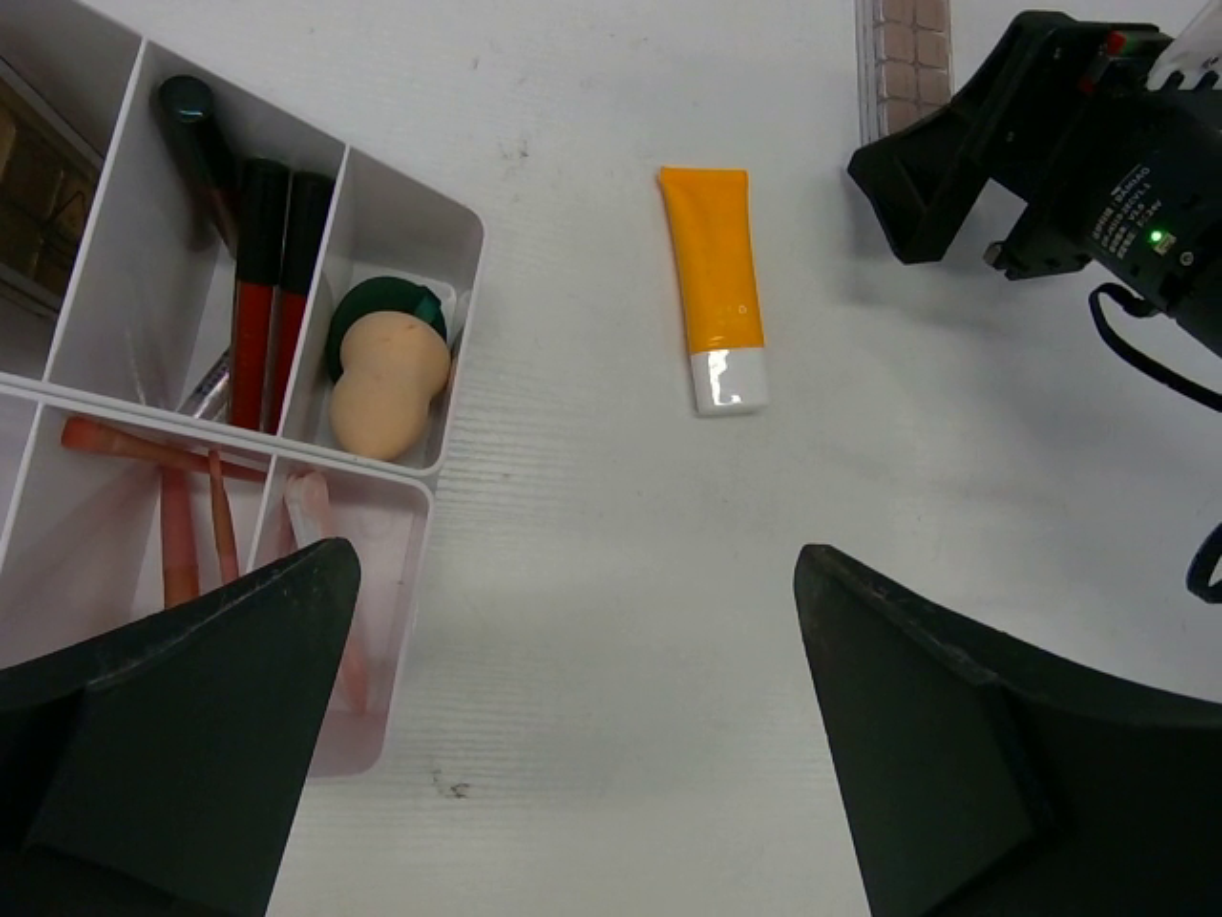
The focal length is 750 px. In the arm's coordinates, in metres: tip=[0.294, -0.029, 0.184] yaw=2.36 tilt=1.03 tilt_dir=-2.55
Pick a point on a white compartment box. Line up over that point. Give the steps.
White compartment box: pixel (138, 335)
Going straight down, the gripper lands at: (462, 557)
Offset right in the image: about -0.108 m
Offset up in the image: about 0.066 m
Image right, in the arm's axes = (cos(yaw), sin(yaw)) = (cos(2.36), sin(2.36)) = (-0.710, 0.704)
Image up, in the arm's axes = (-sin(yaw), cos(yaw)) = (-0.704, -0.710)
Move = offset right * image right + offset up * image up = -0.108 * (-0.710, 0.704) + 0.066 * (-0.704, -0.710) = (0.030, -0.123) m
Target = tip + move = (0.294, -0.029) + (0.030, -0.123) = (0.324, -0.152) m
Length of the move = sqrt(0.030^2 + (-0.123)^2) = 0.127 m
Lined up already (within 0.02 m)? 0.127 >= 0.02, so no
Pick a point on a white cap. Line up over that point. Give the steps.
White cap: pixel (728, 377)
Going straight down, the gripper lands at: (462, 557)
Offset right in the image: about 0.112 m
Offset up in the image: about 0.080 m
Image right, in the arm's axes = (cos(yaw), sin(yaw)) = (cos(2.36), sin(2.36)) = (-0.710, 0.704)
Image up, in the arm's axes = (-sin(yaw), cos(yaw)) = (-0.704, -0.710)
Move = offset right * image right + offset up * image up = 0.112 * (-0.710, 0.704) + 0.080 * (-0.704, -0.710) = (-0.136, 0.022) m
Target = tip + move = (0.294, -0.029) + (-0.136, 0.022) = (0.158, -0.007) m
Length of the move = sqrt((-0.136)^2 + 0.022^2) = 0.138 m
Lined up already (within 0.02 m)? 0.138 >= 0.02, so no
